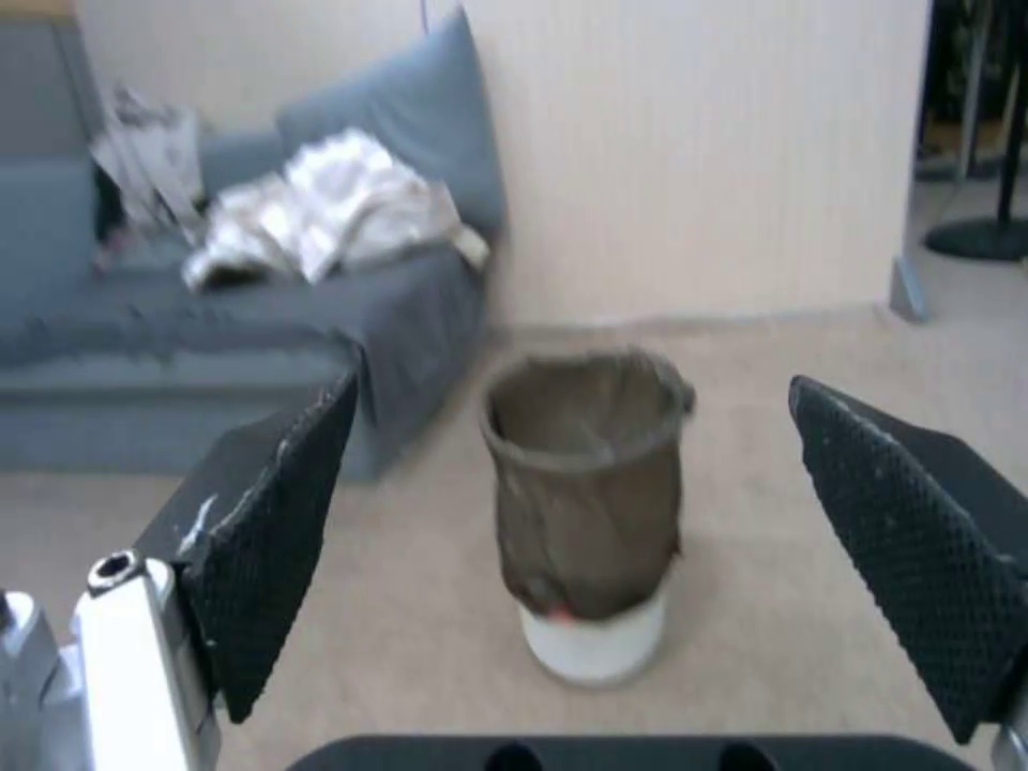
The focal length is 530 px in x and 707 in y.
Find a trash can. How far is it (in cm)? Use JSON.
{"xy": [588, 504], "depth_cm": 53.5}
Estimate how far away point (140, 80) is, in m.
1.759
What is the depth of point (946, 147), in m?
3.277
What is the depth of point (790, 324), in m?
1.422
